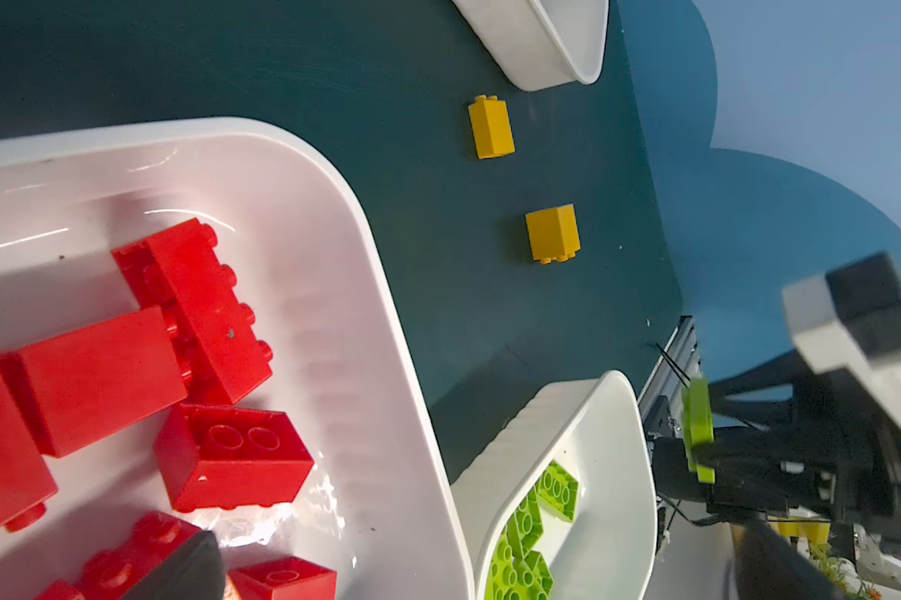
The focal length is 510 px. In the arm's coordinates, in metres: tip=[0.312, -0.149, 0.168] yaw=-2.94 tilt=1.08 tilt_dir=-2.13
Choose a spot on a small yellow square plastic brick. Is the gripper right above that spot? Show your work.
Small yellow square plastic brick: at (487, 111)
Where the gripper would land: (139, 460)
Offset right in the image ≈ 0.199 m
Offset up in the image ≈ 0.203 m
Image right, in the arm's axes = (cos(yaw), sin(yaw)) = (cos(-2.94), sin(-2.94)) = (-0.980, -0.200)
Image up, in the arm's axes = (-sin(yaw), cos(yaw)) = (0.200, -0.980)
Move = offset right * image right + offset up * image up = 0.199 * (-0.980, -0.200) + 0.203 * (0.200, -0.980) = (-0.154, -0.239) m
Target = tip + move = (0.312, -0.149) + (-0.154, -0.239) = (0.158, -0.388) m
Length of the move = sqrt((-0.154)^2 + (-0.239)^2) = 0.284 m
Lined up (within 0.02 m)? 0.284 >= 0.02, so no
